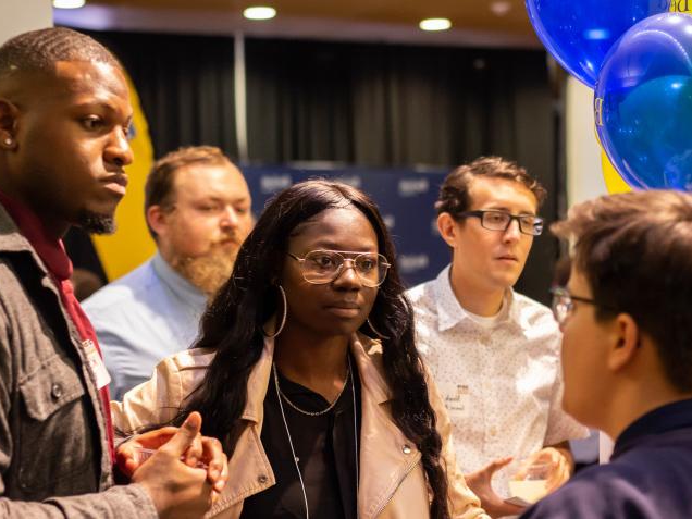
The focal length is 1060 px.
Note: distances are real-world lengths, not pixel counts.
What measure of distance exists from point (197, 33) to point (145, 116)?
69cm

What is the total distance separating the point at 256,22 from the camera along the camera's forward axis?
7086mm

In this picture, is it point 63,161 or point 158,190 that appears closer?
point 63,161

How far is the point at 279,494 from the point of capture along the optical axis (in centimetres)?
208

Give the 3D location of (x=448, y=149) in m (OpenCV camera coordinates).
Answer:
(0.77, -0.82, 7.92)

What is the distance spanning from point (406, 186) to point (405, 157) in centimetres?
94

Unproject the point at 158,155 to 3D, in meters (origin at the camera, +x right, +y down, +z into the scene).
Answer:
(-1.26, -0.70, 7.18)

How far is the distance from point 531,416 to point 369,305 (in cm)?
110

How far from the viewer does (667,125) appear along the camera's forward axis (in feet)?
7.45

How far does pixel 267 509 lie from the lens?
2.06 meters

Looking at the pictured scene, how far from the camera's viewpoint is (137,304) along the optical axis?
3544 mm

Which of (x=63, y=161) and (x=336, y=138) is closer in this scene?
(x=63, y=161)

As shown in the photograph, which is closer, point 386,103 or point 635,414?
point 635,414

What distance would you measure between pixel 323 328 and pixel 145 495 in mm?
665

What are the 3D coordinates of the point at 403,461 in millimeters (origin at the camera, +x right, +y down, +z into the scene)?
(117, 415, 2176)

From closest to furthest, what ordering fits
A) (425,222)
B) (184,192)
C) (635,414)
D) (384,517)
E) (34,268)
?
(635,414), (34,268), (384,517), (184,192), (425,222)

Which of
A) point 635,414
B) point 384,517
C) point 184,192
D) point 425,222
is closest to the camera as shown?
point 635,414

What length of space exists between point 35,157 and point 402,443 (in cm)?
99

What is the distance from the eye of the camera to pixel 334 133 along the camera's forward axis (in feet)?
25.2

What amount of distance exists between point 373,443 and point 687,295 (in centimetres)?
102

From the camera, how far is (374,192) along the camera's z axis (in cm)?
689

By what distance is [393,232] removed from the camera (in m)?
6.72

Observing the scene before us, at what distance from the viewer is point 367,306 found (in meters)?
2.20
